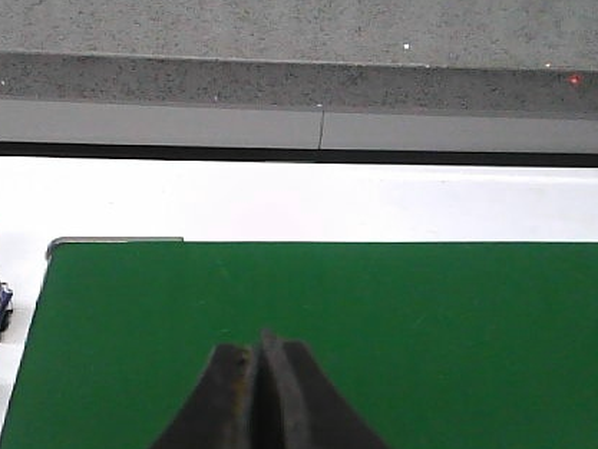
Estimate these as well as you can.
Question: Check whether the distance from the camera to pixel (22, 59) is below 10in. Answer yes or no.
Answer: no

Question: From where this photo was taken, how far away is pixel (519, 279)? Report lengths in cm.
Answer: 41.0cm.

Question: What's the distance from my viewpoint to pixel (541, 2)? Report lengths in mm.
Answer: 662mm from the camera.

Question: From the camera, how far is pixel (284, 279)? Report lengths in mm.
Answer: The camera is 396mm from pixel (284, 279).

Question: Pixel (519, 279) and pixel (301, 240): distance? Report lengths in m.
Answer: Around 0.171m, point to point.

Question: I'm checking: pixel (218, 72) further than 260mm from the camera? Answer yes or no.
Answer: yes

